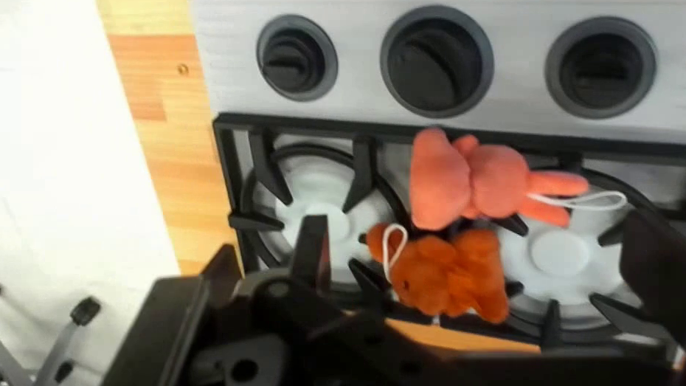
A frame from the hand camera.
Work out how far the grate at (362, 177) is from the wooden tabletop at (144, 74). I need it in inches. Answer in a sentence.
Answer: Measured in 3D, the distance from the grate at (362, 177) to the wooden tabletop at (144, 74) is 7 inches.
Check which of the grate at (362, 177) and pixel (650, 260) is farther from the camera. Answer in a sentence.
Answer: Given the grate at (362, 177) and pixel (650, 260), the farther one from the lens is the grate at (362, 177).
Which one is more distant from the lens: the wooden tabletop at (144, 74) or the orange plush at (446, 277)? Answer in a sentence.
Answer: Between the wooden tabletop at (144, 74) and the orange plush at (446, 277), the more distant from the lens is the wooden tabletop.
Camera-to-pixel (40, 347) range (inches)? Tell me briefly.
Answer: The depth of pixel (40, 347) is 70 inches.
